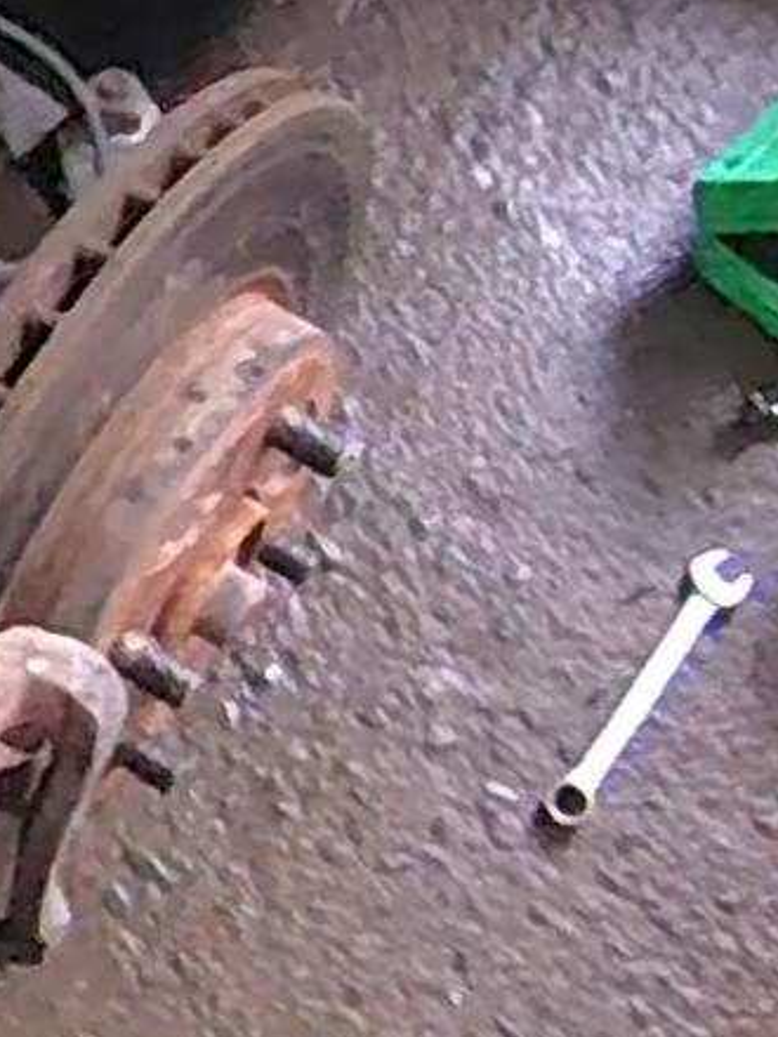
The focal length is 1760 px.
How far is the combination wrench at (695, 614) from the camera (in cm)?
76.1
